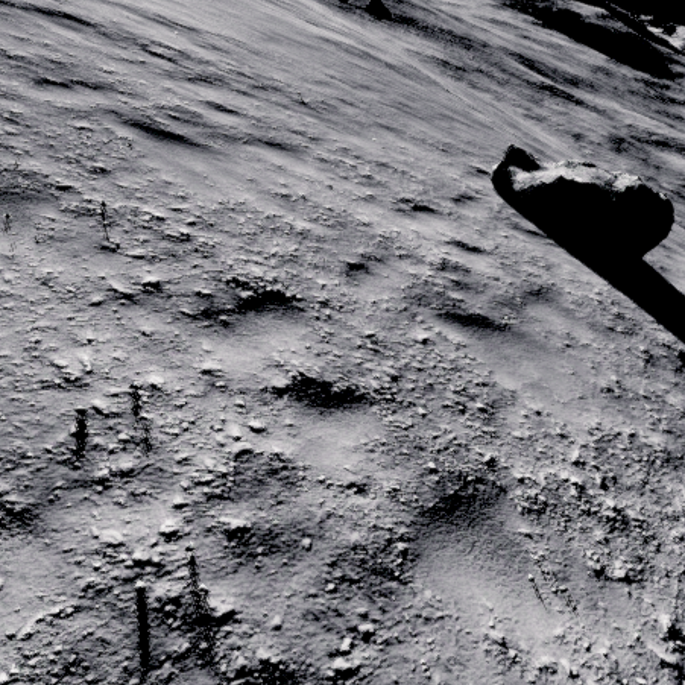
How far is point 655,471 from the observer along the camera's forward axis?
4.17 m

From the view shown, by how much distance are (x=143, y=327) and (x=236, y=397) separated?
2.62 ft

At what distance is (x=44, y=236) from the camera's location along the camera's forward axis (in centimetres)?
360

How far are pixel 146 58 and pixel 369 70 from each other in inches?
364

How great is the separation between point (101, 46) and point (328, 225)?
16.2ft

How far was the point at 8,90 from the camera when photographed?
17.2 ft

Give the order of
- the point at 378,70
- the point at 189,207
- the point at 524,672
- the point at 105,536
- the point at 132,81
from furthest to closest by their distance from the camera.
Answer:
1. the point at 378,70
2. the point at 132,81
3. the point at 189,207
4. the point at 524,672
5. the point at 105,536

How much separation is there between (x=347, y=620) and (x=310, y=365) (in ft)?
5.90

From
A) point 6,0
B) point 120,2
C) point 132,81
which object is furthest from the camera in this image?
point 120,2

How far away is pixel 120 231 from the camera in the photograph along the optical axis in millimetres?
3997

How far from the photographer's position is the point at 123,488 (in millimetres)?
2291

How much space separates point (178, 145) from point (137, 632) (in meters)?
5.29

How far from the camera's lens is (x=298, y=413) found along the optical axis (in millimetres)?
3118

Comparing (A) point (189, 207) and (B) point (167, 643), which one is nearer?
(B) point (167, 643)

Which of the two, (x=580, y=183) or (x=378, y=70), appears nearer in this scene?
(x=580, y=183)

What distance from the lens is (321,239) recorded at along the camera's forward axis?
17.2ft

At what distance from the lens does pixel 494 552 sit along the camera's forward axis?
111 inches

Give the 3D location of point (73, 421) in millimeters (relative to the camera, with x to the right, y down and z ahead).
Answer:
(-1393, 415, 2476)

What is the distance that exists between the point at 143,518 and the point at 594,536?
2903 millimetres

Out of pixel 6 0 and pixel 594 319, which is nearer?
pixel 594 319

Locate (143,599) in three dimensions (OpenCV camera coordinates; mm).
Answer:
(-836, 1079, 1941)

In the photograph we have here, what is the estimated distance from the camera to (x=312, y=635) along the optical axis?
207cm

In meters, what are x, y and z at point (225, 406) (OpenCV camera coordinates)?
(-0.72, 0.40, 2.94)
